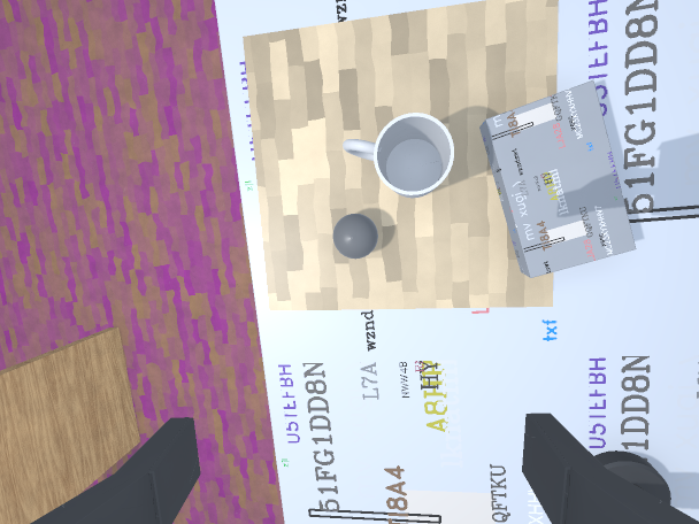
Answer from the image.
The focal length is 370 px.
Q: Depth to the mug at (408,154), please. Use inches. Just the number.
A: 15.8
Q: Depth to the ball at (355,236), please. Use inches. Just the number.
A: 14.9
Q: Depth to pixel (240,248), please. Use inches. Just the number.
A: 57.8
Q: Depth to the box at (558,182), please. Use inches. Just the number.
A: 13.7
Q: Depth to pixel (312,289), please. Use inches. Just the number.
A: 17.6
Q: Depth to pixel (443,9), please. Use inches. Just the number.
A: 14.9
